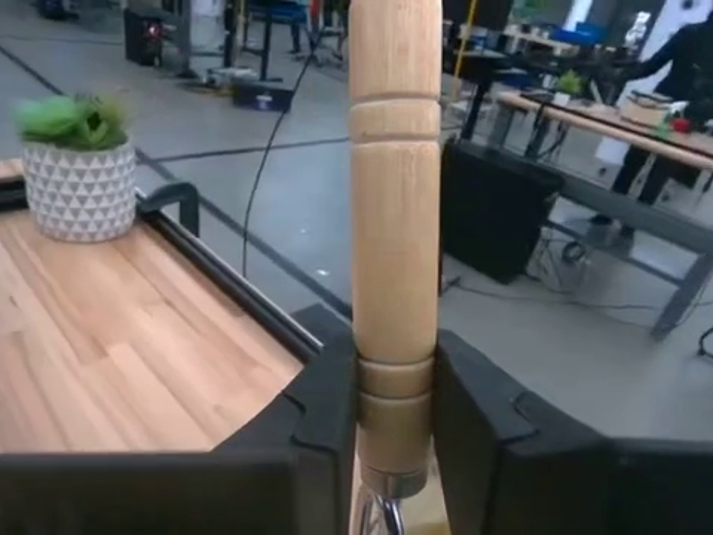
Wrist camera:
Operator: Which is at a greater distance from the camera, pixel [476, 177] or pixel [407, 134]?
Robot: pixel [476, 177]
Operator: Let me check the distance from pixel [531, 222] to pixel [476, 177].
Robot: 343mm
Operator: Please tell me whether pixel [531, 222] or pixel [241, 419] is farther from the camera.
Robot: pixel [531, 222]
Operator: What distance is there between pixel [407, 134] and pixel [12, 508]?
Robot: 74mm
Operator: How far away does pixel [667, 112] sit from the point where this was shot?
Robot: 2270mm
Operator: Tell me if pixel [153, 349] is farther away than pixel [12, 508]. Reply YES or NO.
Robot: YES
